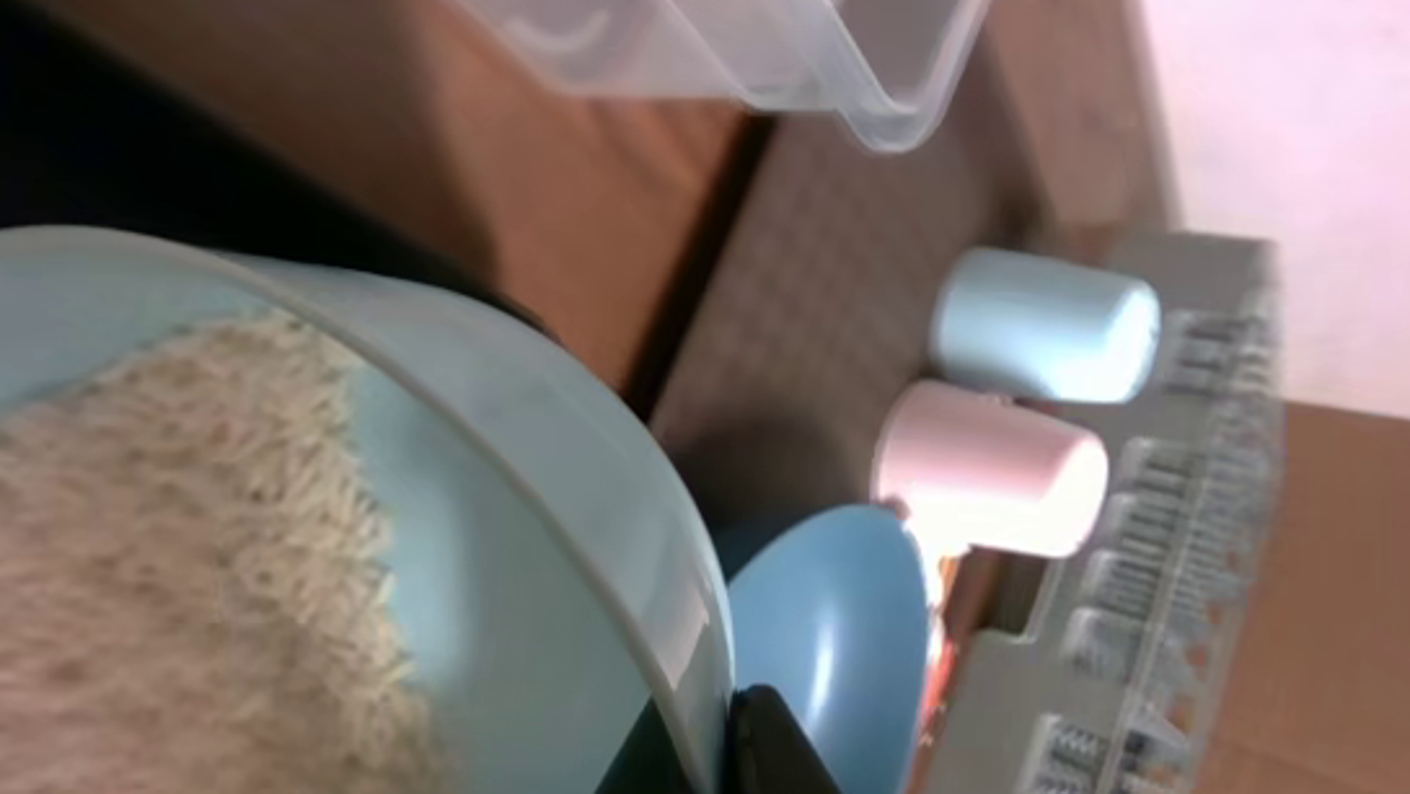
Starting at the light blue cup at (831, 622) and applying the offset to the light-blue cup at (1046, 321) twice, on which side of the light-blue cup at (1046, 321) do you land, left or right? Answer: Right.
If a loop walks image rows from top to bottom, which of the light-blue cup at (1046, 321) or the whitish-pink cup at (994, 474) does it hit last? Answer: The whitish-pink cup.
